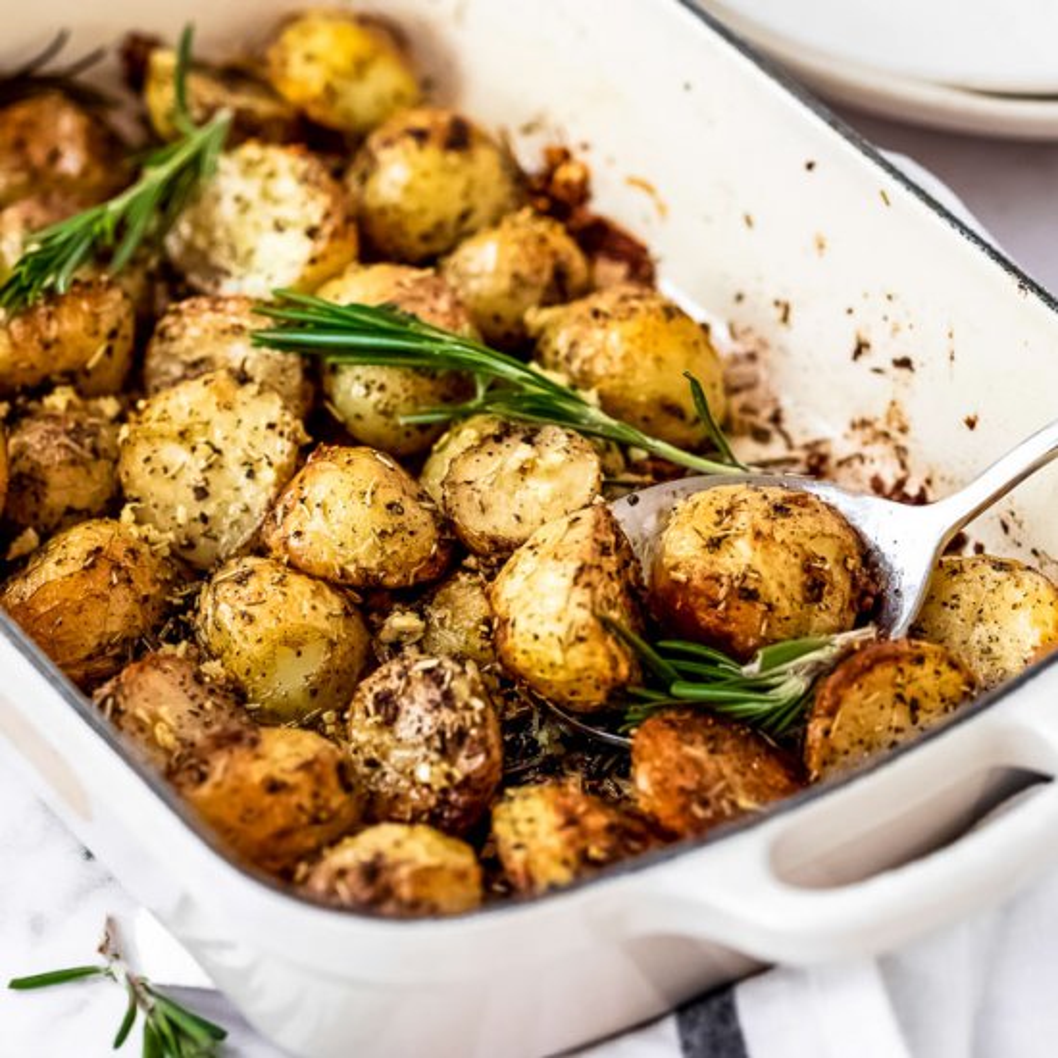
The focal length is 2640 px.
The golden brown potato near <756, 568> sits 465 millimeters from the camera.
A grasp on the golden brown potato near <756, 568> requires a jaw opening of about 38 millimeters.
The physical length of the rosemary sprig near <474, 360> comes to roughly 97 millimeters.
